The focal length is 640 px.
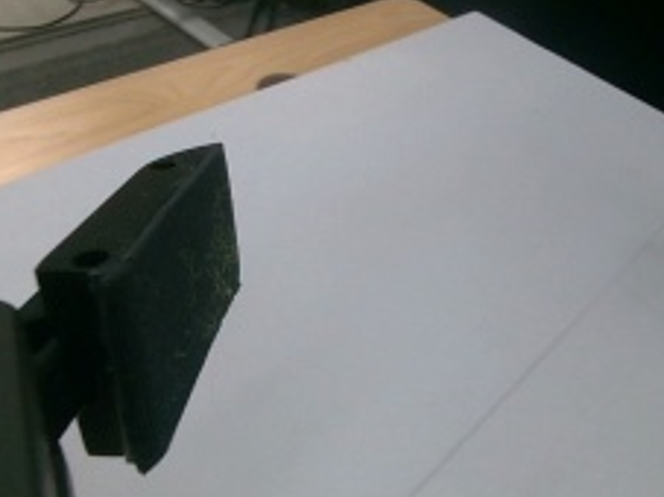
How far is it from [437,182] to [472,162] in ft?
0.138

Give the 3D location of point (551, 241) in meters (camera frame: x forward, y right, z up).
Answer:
(0.417, 0.150, 0.005)

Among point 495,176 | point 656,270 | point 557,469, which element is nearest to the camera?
point 557,469

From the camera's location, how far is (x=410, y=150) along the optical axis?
47.5 centimetres

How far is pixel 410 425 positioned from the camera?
0.310 m

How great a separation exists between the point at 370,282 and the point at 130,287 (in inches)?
11.90

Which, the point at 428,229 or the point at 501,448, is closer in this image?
the point at 501,448

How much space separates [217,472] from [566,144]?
0.374 metres

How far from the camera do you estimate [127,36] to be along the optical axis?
6.293 feet

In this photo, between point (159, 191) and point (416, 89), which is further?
point (416, 89)

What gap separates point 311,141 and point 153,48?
62.21 inches

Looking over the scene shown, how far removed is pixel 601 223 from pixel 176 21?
1788 mm

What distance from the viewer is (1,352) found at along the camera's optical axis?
0.069 metres

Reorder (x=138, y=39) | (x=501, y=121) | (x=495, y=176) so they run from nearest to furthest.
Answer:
(x=495, y=176) → (x=501, y=121) → (x=138, y=39)

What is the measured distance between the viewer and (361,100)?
518mm

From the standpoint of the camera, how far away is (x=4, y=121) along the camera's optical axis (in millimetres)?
490

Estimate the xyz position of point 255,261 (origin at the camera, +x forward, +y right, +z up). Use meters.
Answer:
(0.380, -0.043, -0.007)

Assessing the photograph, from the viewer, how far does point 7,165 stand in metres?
0.456

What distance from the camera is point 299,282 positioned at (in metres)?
0.371

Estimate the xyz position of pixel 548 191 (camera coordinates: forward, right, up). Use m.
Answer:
(0.456, 0.162, 0.043)

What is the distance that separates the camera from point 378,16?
0.683 metres

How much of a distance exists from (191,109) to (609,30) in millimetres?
1016

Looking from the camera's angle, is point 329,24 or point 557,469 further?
point 329,24
